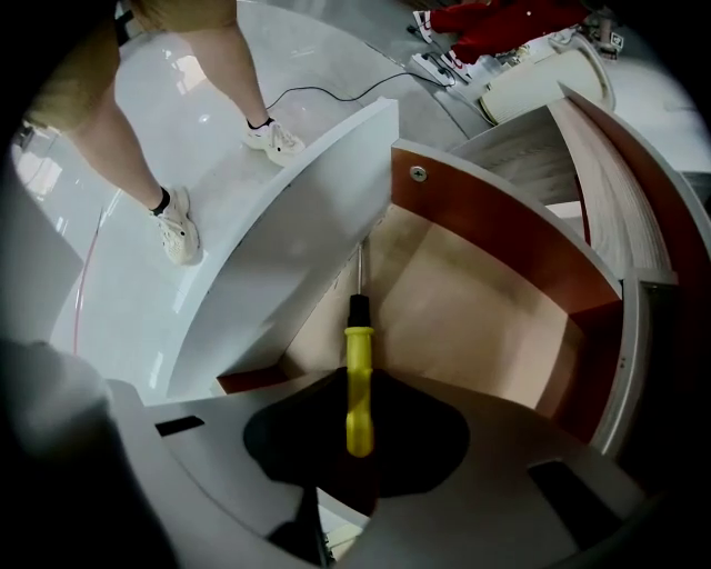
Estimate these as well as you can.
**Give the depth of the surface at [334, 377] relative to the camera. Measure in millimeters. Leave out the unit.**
97

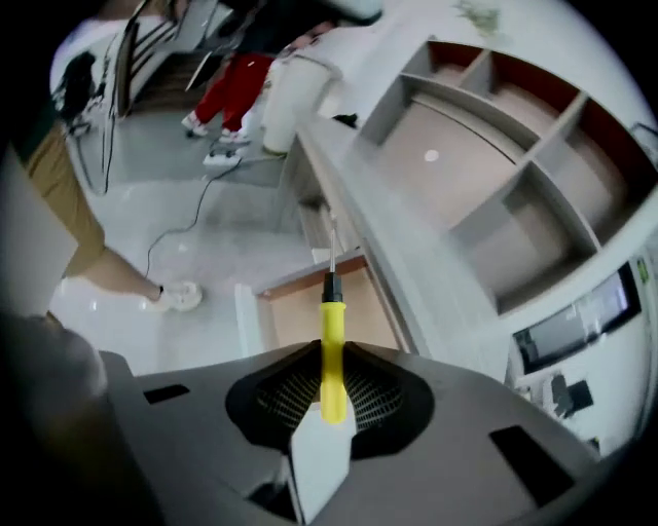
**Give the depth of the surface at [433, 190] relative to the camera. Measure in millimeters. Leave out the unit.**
518

